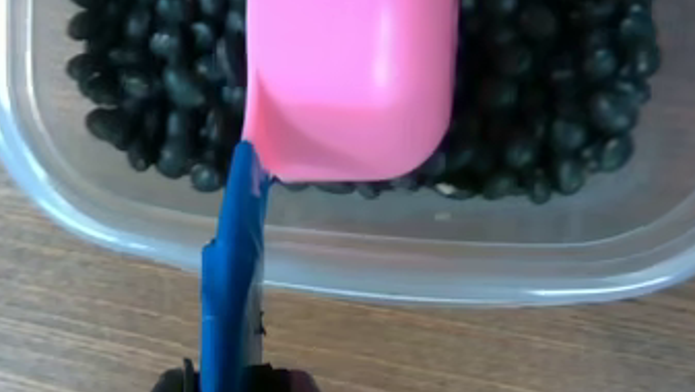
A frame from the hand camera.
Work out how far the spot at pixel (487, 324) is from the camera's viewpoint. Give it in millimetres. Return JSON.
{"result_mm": 209}
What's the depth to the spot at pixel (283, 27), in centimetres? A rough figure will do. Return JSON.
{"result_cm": 12}
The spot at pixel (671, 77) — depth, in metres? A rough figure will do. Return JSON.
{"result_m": 0.20}
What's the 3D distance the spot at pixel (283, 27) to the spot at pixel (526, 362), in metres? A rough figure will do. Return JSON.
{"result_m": 0.13}
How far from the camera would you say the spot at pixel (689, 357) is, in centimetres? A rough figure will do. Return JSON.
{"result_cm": 21}
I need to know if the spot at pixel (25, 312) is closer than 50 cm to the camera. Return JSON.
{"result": true}
